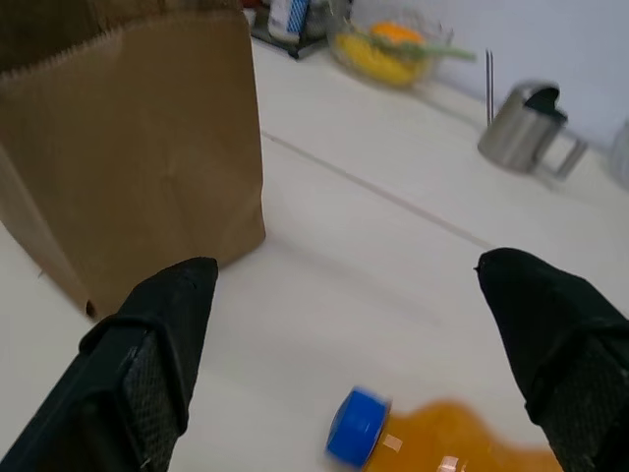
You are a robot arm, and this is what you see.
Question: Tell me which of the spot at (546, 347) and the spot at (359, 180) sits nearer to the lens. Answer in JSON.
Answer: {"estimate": "spot at (546, 347)"}

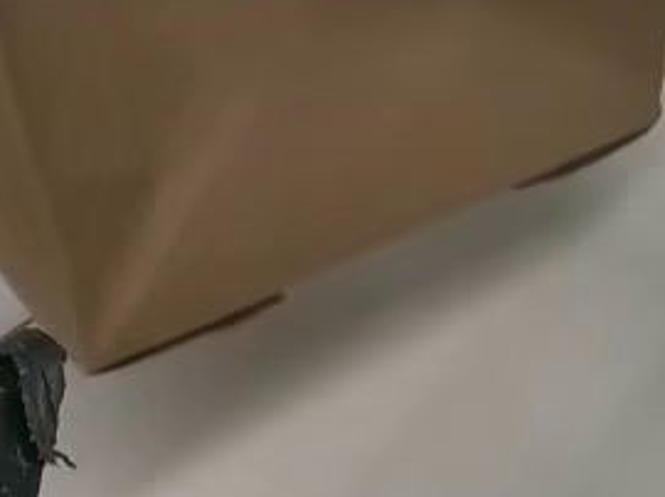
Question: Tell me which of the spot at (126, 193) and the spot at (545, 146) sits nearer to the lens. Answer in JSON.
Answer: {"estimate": "spot at (126, 193)"}

